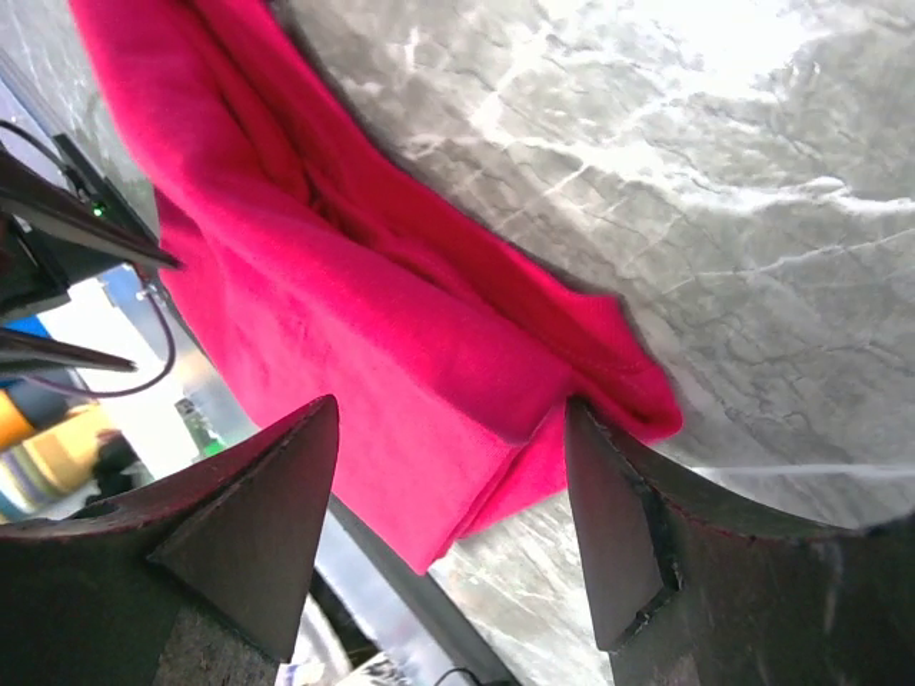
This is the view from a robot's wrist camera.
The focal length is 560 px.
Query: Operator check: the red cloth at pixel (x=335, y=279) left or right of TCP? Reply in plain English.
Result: Easy: left.
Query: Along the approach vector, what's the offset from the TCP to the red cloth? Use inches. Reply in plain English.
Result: Estimated 1.2 inches.
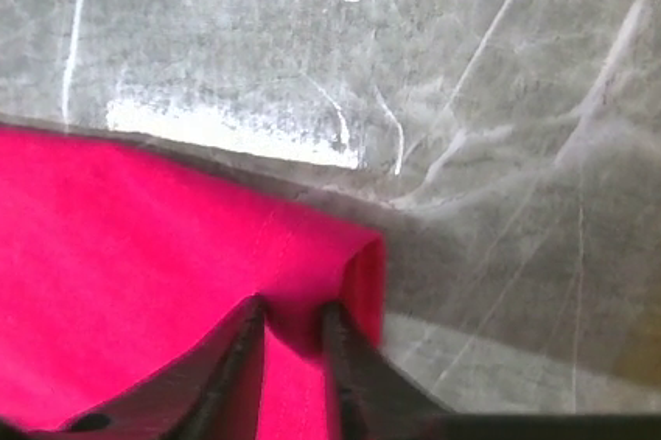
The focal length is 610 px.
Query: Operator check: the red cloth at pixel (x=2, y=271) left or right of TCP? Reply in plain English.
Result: Easy: left.
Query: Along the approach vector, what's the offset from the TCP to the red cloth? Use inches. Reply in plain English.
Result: Estimated 1.4 inches.
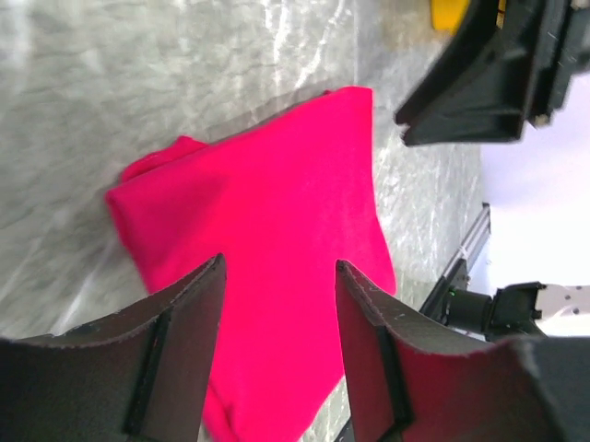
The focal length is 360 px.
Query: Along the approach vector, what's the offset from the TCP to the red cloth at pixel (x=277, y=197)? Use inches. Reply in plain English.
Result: Estimated 3.3 inches.
